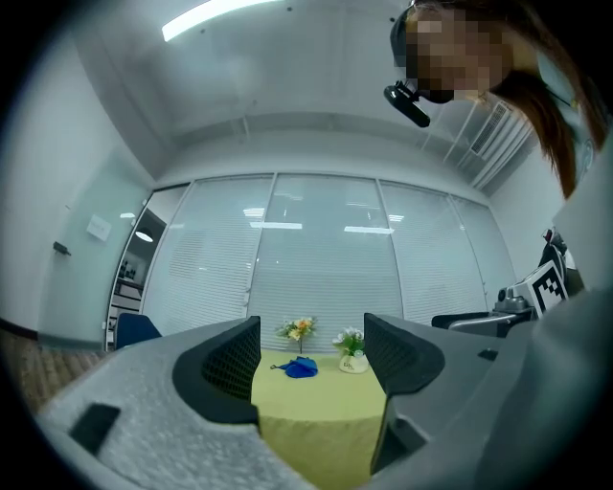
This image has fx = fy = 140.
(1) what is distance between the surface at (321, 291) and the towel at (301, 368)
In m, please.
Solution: Best guess: 0.51 meters.
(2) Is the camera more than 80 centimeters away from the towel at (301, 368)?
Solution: No
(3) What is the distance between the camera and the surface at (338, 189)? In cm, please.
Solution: Looks like 137 centimeters.
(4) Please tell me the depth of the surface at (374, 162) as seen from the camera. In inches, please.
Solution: Roughly 62 inches from the viewpoint.
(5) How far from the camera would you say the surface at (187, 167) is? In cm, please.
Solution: About 157 centimeters.
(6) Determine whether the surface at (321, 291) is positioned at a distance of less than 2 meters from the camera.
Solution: Yes
